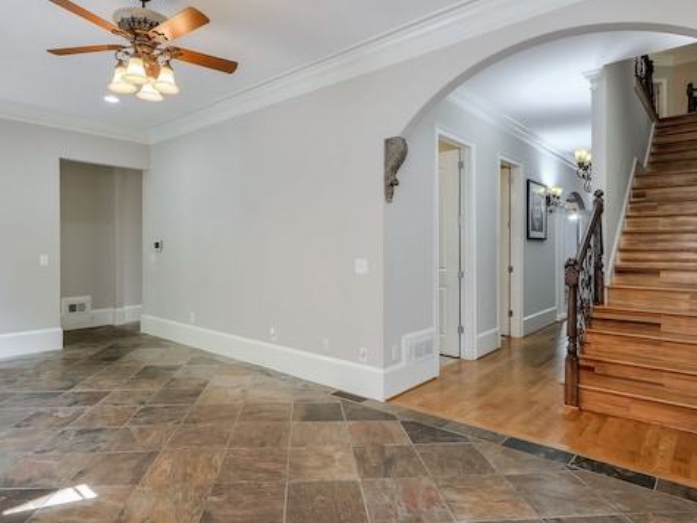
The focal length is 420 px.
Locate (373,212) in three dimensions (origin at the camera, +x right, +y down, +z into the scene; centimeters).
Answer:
(20, -41, 353)

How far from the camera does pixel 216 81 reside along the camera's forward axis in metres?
4.07

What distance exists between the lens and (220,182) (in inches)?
189

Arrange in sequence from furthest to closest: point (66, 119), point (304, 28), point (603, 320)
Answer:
point (66, 119) > point (603, 320) > point (304, 28)

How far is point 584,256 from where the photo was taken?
373 centimetres

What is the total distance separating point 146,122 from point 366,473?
508 centimetres

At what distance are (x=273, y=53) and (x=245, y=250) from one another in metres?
2.01

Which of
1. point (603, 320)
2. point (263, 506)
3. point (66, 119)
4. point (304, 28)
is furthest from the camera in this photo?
point (66, 119)

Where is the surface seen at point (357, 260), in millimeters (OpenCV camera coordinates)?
(67, -10, 3636)

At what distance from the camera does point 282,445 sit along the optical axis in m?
2.71

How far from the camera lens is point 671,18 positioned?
2.25m

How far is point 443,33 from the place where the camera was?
3.03 metres

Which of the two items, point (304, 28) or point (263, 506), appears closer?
point (263, 506)

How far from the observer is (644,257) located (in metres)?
4.49

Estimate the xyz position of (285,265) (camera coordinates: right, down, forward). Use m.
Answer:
(-0.64, 0.03, 4.18)

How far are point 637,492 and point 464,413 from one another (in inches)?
47.2

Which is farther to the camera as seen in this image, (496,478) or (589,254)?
(589,254)

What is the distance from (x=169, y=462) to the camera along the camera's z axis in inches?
97.9

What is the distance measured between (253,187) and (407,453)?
3.00 metres

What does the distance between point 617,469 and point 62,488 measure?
305cm

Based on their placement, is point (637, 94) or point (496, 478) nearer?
point (496, 478)

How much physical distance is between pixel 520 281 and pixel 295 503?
4.72m

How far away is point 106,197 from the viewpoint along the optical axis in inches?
260
